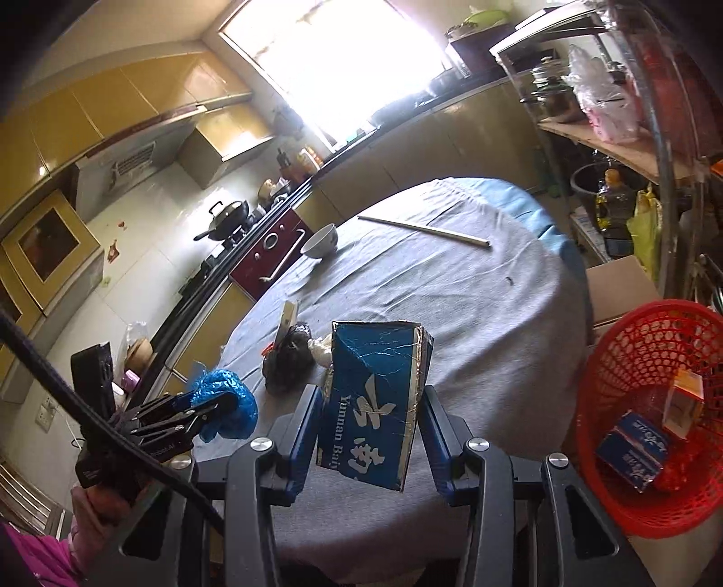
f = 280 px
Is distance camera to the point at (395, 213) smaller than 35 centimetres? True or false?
false
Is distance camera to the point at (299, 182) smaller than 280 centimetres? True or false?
true
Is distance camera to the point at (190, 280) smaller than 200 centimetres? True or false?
true
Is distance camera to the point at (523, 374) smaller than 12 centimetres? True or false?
false
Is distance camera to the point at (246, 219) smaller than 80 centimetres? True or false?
false
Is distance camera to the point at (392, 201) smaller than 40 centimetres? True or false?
false
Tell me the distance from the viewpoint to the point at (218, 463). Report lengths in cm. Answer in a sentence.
From where the picture was taken, the point at (218, 463) is about 6.8 centimetres away.
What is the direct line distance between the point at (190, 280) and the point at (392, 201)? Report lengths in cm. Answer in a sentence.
The direct distance between the point at (190, 280) and the point at (392, 201) works out to 96.7 centimetres.
